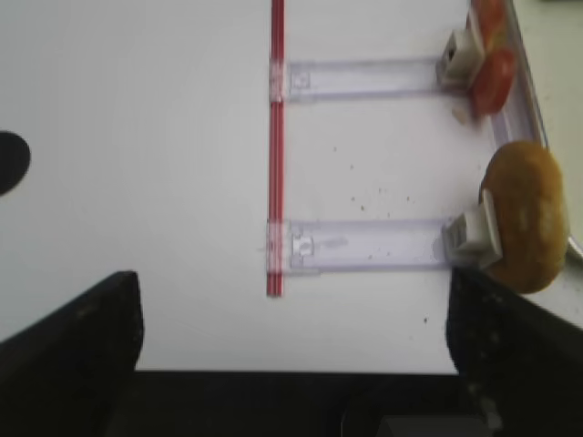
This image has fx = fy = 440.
Locate the tomato slice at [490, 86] relative to the gripper fingertips. Express the answer as x, y, z in metres on the camera axes x right, y down, z forward. [0.129, -0.101, 0.176]
Compute the position of the red strip relative to the camera in metres. Axis convention: x right, y down, z forward. [-0.013, -0.058, 0.346]
